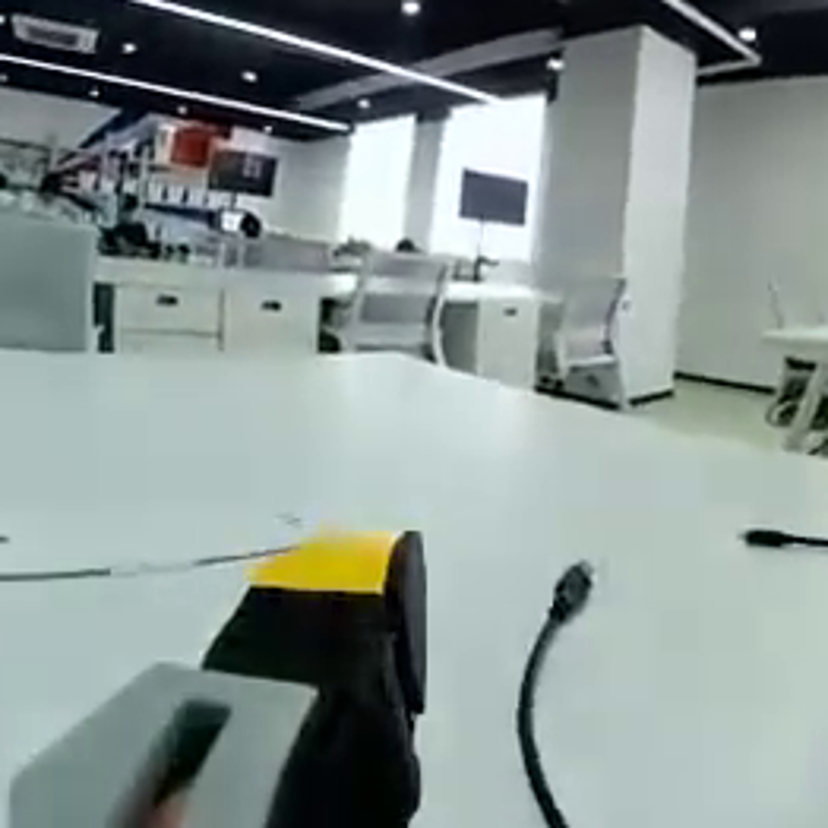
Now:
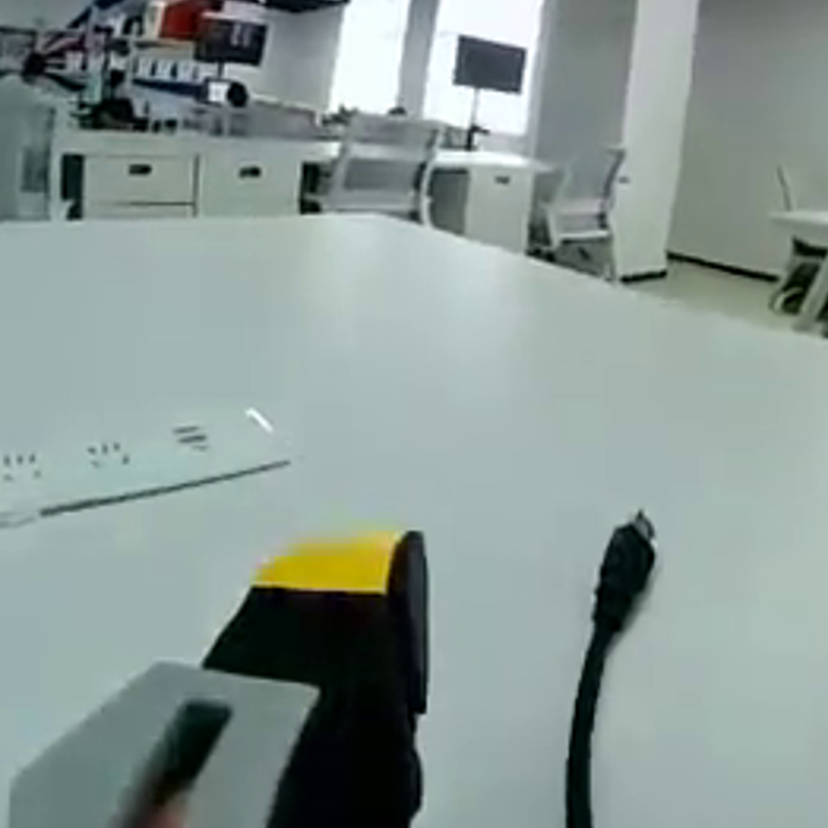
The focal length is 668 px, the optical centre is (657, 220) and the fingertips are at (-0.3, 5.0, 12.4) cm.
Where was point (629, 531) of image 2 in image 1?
[577, 570]
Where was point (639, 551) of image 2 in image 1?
[582, 584]
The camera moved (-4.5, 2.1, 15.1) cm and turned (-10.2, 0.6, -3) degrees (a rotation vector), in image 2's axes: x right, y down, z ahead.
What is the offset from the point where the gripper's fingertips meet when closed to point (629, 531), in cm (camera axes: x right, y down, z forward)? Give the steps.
In image 1: (577, 570)
Lens distortion: too large to triangulate
Depth ≈ 20.6 cm
Right of the camera ≈ -0.9 cm
Down from the camera ≈ 10.4 cm
Offset = (right, down, depth) − fingertips = (-0.9, 10.4, 20.6) − (-0.3, 5.0, 12.4) = (-0.6, 5.4, 8.2) cm
If I closed now, would that point be between the fingertips? no
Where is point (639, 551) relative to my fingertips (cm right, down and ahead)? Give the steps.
In image 1: (582, 584)
Lens distortion: too large to triangulate
Depth ≈ 19.9 cm
Right of the camera ≈ -0.6 cm
Down from the camera ≈ 10.8 cm
Offset = (right, down, depth) − fingertips = (-0.6, 10.8, 19.9) − (-0.3, 5.0, 12.4) = (-0.3, 5.8, 7.5) cm
If I closed now, would that point be between the fingertips? no
